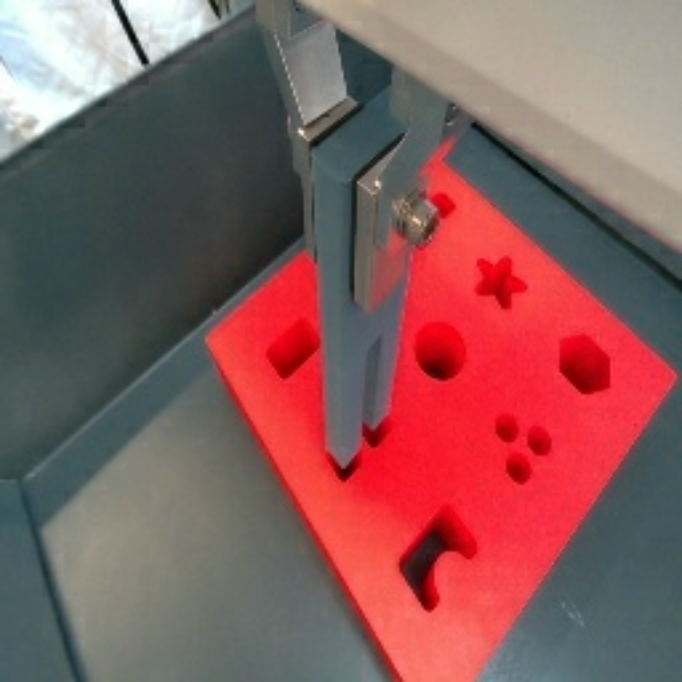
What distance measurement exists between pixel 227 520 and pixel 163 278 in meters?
0.149

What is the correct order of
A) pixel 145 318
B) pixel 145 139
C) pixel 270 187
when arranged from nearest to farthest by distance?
1. pixel 145 139
2. pixel 145 318
3. pixel 270 187

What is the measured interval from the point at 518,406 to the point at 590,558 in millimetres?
94

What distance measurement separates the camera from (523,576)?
22.7 cm

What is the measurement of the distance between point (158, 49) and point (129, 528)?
292mm

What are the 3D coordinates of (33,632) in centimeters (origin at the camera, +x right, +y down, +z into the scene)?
(-19.0, 13.9, 26.1)

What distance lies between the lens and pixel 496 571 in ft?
0.751

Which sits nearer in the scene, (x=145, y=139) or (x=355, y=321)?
(x=355, y=321)

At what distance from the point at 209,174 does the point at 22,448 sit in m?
0.208

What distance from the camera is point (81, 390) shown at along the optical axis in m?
0.319

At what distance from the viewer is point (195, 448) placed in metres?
0.320

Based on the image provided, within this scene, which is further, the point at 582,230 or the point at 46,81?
the point at 582,230

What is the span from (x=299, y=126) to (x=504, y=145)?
0.374 meters

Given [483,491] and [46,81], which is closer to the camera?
[483,491]

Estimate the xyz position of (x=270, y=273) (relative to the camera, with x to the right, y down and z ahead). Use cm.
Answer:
(-5.8, -4.7, 38.3)

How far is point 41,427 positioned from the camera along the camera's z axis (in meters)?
0.311

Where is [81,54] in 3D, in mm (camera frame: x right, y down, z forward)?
(-200, -171, 327)

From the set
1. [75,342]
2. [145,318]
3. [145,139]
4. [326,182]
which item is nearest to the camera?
[326,182]

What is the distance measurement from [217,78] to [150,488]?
23.0 centimetres

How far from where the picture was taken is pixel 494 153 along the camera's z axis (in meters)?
0.437

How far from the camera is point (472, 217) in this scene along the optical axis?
0.334 meters

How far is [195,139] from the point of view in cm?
30.1

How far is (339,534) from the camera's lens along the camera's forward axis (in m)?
0.242
